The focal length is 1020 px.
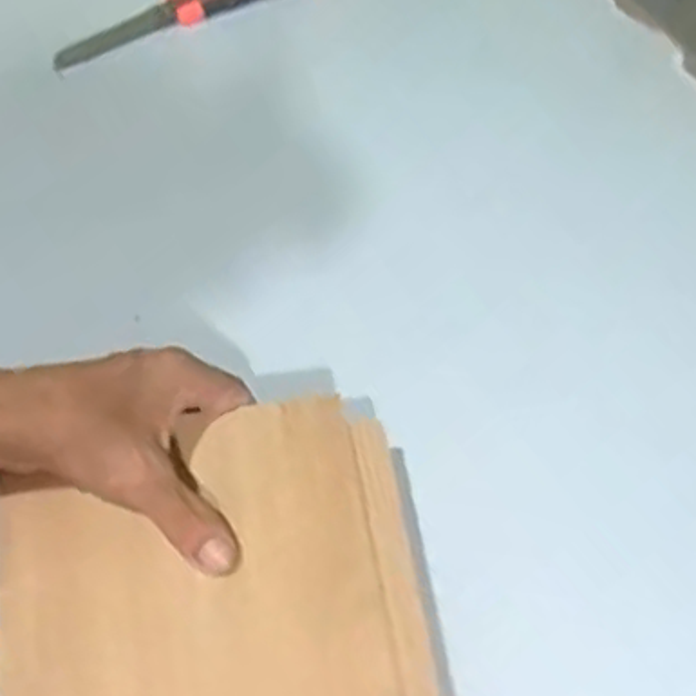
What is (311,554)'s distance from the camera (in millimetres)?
475

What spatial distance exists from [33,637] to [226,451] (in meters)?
0.12

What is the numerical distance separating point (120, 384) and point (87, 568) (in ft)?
0.29

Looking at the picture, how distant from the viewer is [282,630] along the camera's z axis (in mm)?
463

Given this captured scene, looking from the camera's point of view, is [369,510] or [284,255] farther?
[284,255]

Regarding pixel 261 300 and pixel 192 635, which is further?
pixel 261 300

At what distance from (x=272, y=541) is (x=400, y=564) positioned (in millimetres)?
62

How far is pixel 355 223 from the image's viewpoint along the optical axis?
658 mm

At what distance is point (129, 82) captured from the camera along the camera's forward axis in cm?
70.0

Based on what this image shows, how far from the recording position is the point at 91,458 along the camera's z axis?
17.09 inches

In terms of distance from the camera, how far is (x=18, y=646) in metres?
0.45

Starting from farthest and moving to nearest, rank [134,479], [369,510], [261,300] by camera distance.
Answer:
[261,300]
[369,510]
[134,479]

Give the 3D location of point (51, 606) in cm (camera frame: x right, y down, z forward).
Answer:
(-13.6, 11.9, 45.9)

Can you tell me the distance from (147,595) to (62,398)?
0.336 ft

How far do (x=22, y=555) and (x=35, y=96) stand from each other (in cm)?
34.8

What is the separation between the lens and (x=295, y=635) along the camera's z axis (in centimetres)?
46.2

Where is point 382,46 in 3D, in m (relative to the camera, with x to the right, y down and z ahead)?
(0.024, -0.215, 0.733)

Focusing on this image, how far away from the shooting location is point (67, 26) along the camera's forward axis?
708 millimetres

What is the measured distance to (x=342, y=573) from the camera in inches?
18.63

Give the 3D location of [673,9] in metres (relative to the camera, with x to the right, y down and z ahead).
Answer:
(0.727, -0.760, 2.360)

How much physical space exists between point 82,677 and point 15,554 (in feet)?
0.22

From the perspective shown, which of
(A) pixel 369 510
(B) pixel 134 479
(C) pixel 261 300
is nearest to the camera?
(B) pixel 134 479

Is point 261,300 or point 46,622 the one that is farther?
point 261,300
